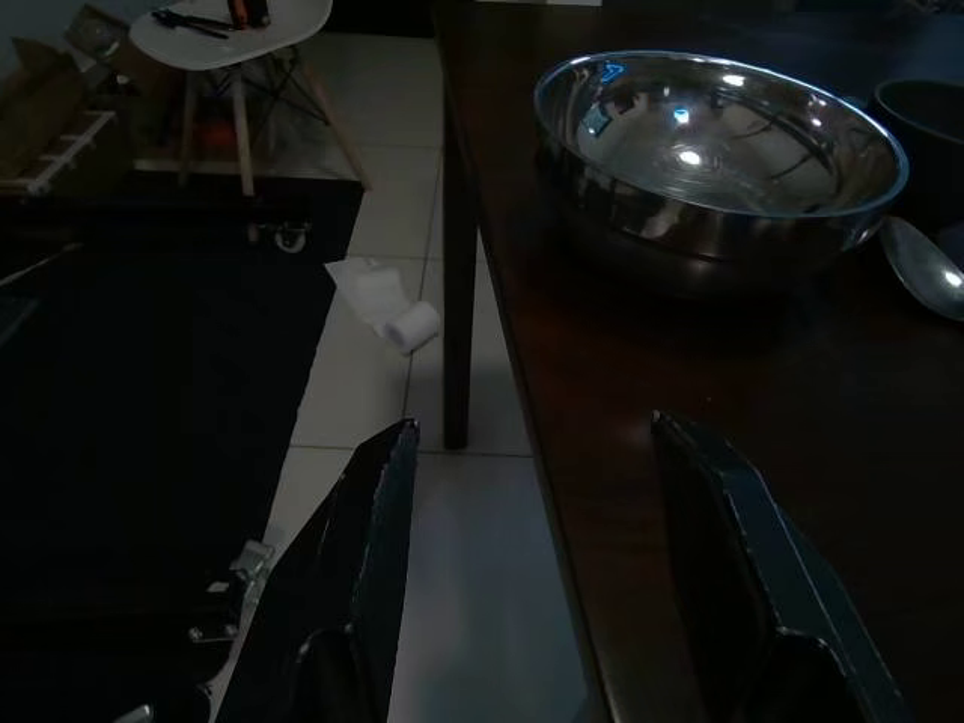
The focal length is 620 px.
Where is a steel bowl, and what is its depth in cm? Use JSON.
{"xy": [711, 176], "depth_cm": 33.4}
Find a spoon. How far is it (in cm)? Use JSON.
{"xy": [928, 274], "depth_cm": 30.6}
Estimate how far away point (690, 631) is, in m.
0.085
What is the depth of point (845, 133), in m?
0.304
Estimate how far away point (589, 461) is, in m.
0.231
